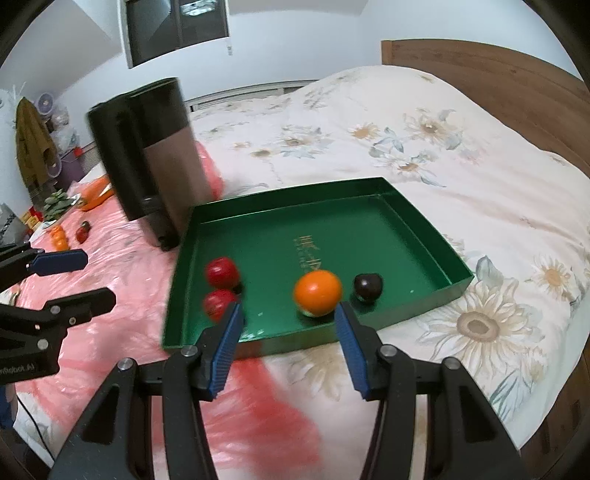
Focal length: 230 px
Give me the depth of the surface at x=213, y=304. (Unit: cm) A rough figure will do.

19cm

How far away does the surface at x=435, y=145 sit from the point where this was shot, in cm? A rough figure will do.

43cm

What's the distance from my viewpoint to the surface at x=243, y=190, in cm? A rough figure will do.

38cm

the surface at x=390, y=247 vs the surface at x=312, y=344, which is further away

The surface at x=390, y=247

